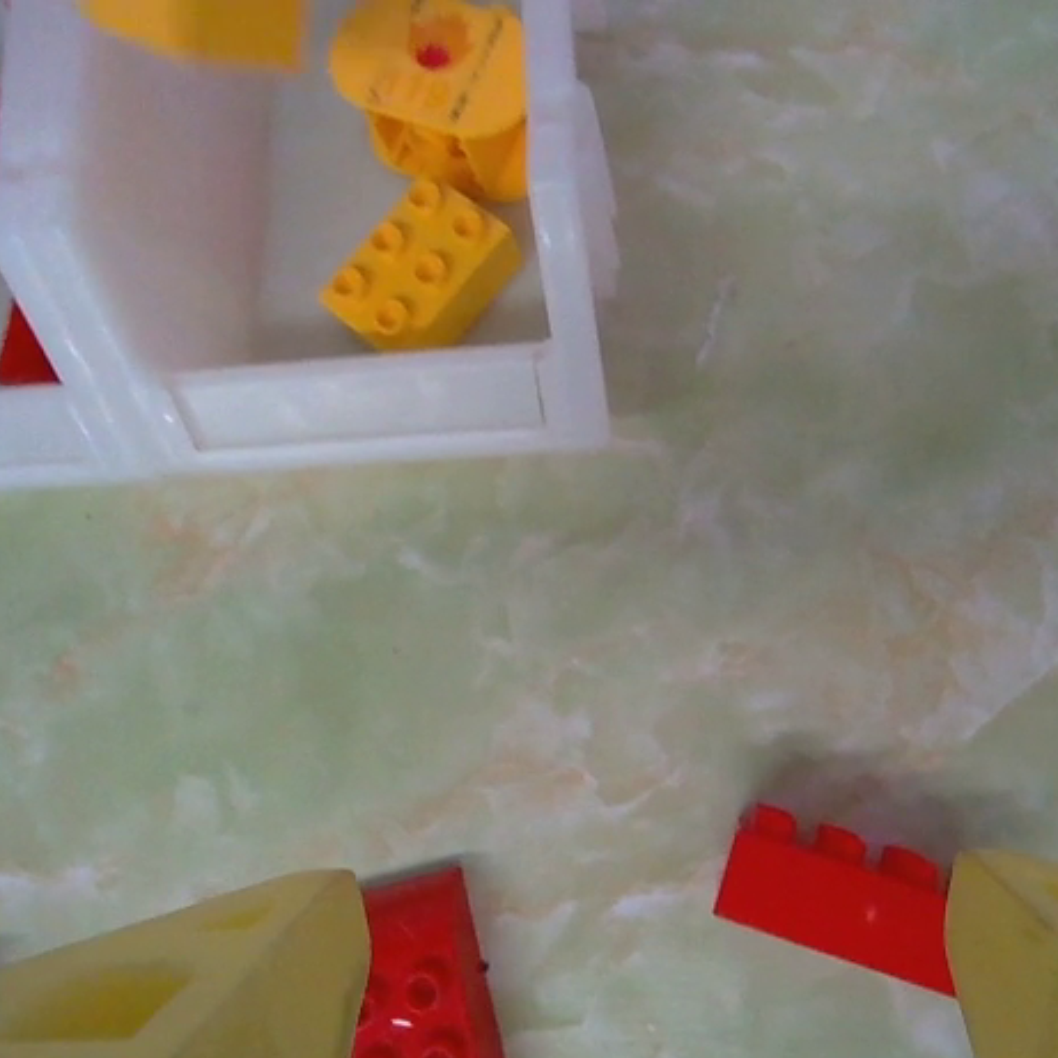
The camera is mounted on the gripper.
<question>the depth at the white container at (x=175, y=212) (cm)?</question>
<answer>22.8</answer>
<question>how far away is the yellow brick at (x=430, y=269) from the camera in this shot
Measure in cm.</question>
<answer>24.0</answer>
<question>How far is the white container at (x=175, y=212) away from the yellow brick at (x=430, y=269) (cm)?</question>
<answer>6.5</answer>
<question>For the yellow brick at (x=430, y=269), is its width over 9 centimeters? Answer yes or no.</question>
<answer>No</answer>
